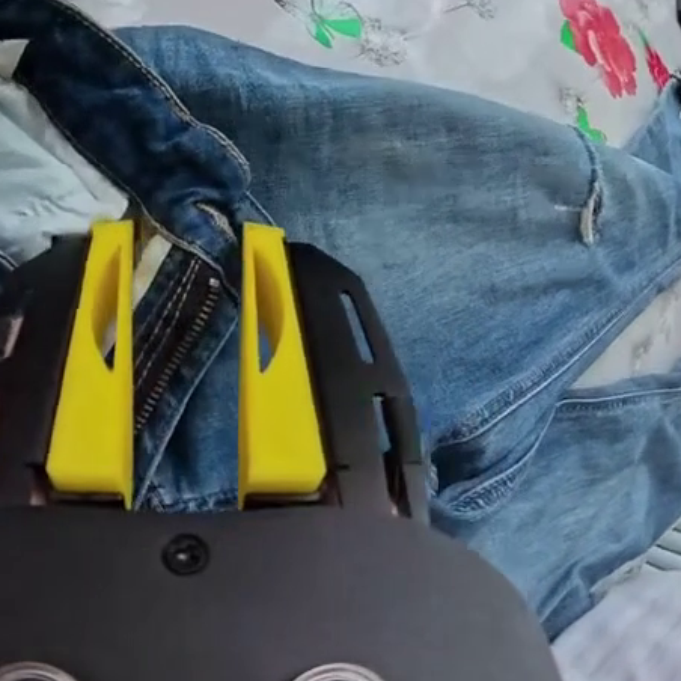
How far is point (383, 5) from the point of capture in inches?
9.58

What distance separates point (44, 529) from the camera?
4.8 cm

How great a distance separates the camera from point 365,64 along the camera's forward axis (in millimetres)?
239

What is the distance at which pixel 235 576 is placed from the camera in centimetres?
5.3

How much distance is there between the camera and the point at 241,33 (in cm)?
19.8

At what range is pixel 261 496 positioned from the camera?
0.234ft

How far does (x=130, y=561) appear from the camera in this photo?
0.164 feet

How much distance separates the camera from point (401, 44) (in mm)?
252
